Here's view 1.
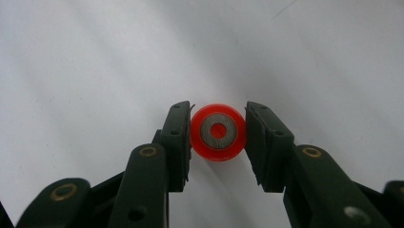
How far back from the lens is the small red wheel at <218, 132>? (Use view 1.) 3.7 inches
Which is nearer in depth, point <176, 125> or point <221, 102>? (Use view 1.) point <176, 125>
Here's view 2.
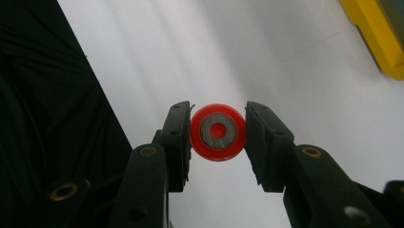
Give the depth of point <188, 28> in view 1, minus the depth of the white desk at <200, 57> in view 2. -4.4 inches
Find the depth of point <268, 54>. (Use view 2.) 9.6 inches
